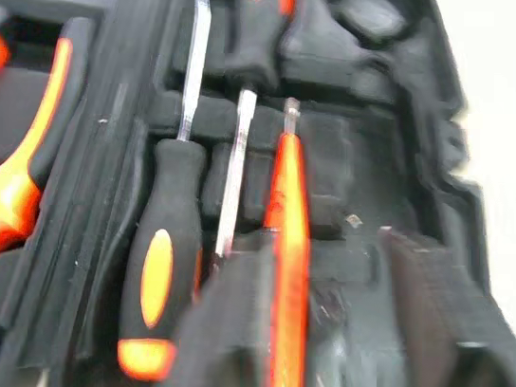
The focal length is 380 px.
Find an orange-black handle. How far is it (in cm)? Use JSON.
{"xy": [164, 260], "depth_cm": 12.1}
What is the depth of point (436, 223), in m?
0.15
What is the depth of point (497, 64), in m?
0.23
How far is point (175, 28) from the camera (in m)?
0.17
